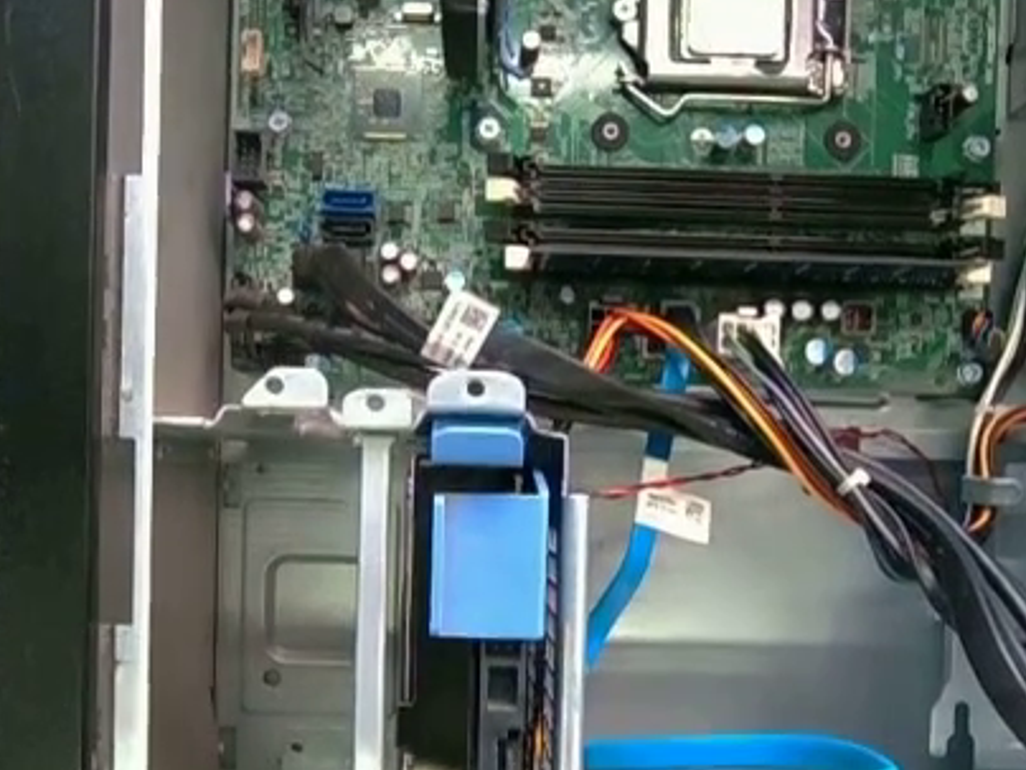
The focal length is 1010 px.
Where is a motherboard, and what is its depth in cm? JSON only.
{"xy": [697, 97], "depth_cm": 31.5}
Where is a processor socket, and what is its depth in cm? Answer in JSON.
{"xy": [725, 21], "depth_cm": 31.4}
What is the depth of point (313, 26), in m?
0.316
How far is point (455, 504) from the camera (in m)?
0.181
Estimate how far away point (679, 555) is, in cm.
34.1
